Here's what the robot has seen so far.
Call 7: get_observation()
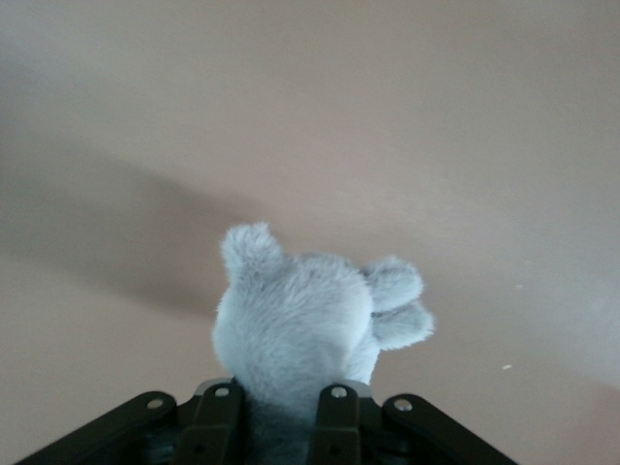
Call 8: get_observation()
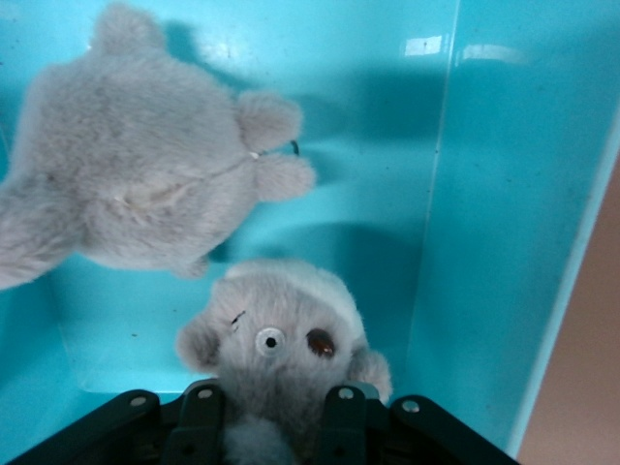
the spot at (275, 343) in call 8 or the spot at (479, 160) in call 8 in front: The spot at (275, 343) in call 8
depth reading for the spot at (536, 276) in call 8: 125 mm
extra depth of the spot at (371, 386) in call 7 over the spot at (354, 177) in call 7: 46 mm
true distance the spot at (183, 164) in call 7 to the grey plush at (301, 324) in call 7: 187 mm
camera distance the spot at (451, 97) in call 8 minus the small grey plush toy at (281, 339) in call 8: 61 mm
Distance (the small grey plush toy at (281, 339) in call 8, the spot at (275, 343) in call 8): 3 mm
